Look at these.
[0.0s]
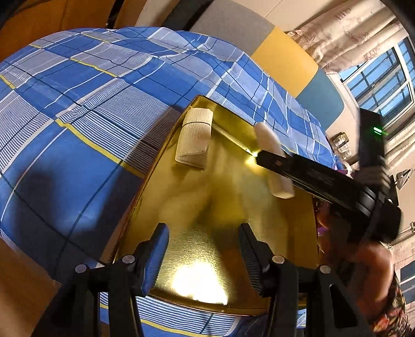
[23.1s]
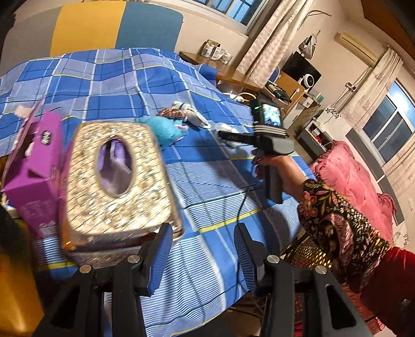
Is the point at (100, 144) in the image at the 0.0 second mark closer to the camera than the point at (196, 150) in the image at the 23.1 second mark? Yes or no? yes
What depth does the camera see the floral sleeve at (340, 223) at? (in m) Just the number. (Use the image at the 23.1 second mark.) 0.203
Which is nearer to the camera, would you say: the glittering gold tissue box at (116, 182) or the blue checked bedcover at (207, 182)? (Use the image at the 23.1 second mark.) glittering gold tissue box
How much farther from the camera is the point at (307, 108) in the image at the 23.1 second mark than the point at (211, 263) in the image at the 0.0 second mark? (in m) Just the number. 2.018
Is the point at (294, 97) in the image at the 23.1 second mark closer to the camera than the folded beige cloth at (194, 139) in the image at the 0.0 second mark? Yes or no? no
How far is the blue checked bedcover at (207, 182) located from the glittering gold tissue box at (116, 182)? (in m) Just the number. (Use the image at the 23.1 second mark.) 0.218
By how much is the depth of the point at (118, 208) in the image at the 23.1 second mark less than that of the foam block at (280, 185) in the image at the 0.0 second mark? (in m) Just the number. 0.054
